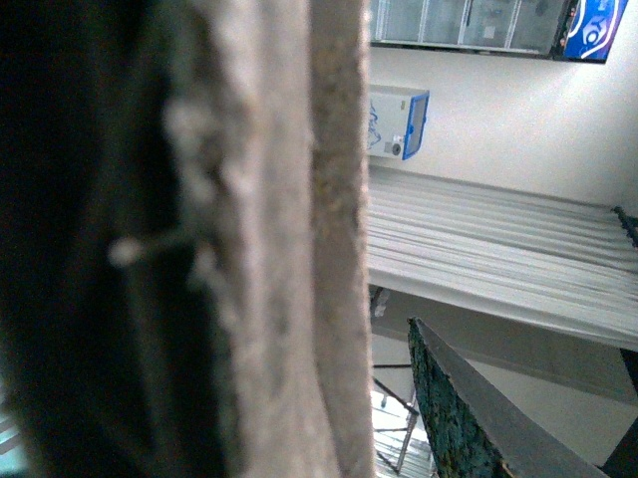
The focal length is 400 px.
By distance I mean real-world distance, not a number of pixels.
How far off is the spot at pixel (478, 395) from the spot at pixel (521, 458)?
0.013 m

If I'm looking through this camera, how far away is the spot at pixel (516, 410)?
0.070 m

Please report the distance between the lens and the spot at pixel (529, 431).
0.065 m

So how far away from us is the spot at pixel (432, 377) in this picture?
0.083 m

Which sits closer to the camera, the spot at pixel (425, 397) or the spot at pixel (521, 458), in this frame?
the spot at pixel (521, 458)

